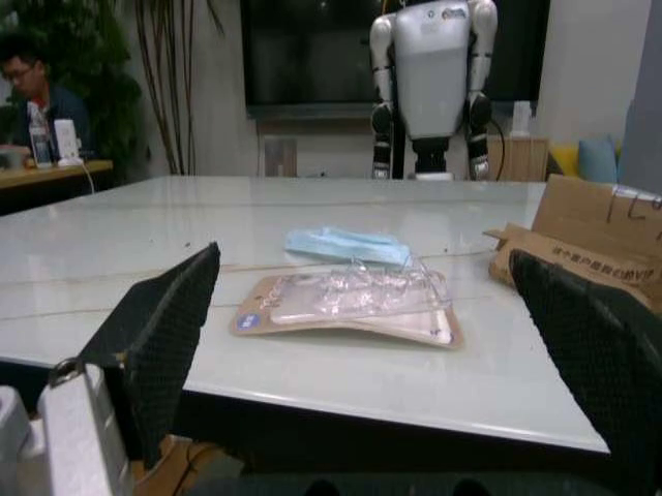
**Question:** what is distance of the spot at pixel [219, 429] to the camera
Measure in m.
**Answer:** 0.220 m

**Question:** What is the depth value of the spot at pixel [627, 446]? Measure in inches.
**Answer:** 3.0 in

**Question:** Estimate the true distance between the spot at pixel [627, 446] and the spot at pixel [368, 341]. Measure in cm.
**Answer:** 19.4 cm

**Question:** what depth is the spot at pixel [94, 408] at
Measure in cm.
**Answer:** 6.2 cm

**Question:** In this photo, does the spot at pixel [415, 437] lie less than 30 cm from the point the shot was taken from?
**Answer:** yes

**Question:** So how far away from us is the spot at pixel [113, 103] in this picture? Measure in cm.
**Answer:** 252.3 cm

